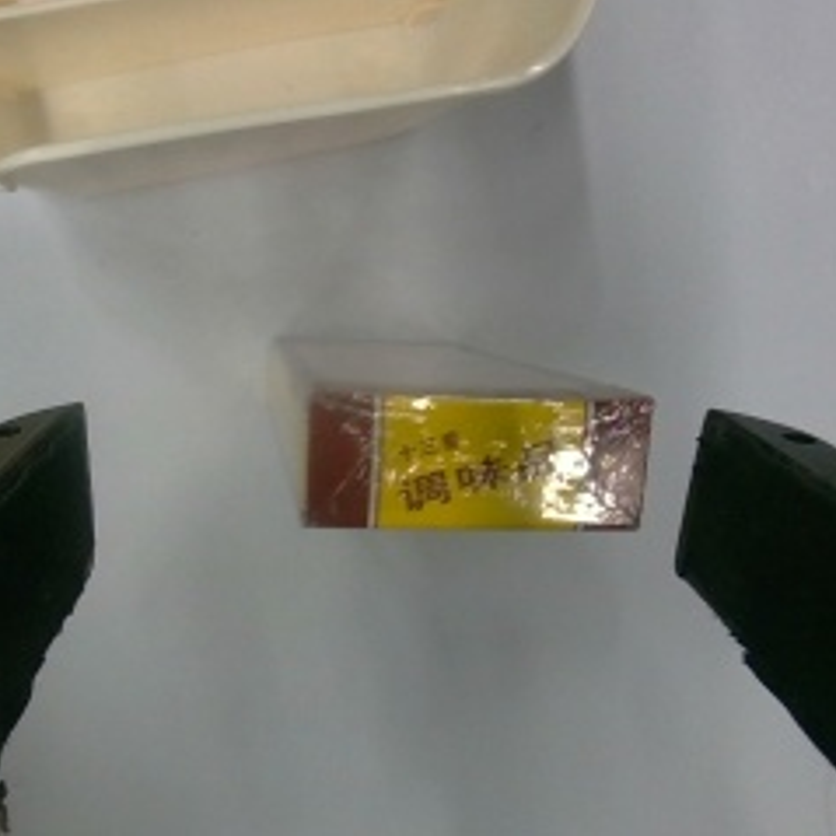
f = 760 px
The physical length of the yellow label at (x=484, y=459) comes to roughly 35 millimetres.
